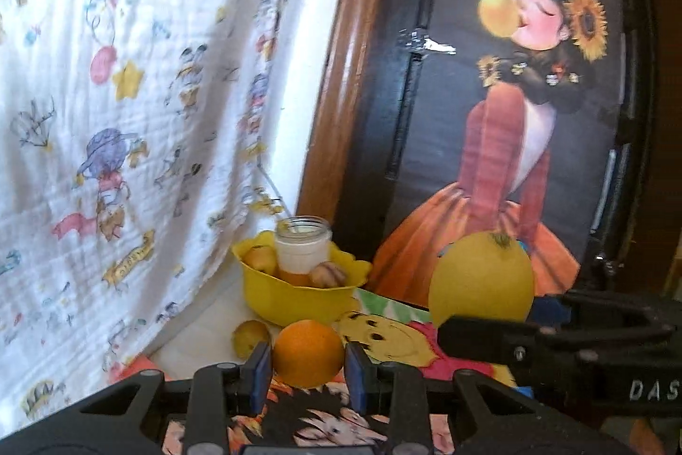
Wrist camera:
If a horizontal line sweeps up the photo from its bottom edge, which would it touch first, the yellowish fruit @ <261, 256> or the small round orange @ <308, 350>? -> the small round orange
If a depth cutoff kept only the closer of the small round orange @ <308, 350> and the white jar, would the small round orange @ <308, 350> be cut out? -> no
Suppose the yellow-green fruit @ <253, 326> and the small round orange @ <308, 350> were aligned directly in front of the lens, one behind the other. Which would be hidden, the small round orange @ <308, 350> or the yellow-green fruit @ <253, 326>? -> the yellow-green fruit
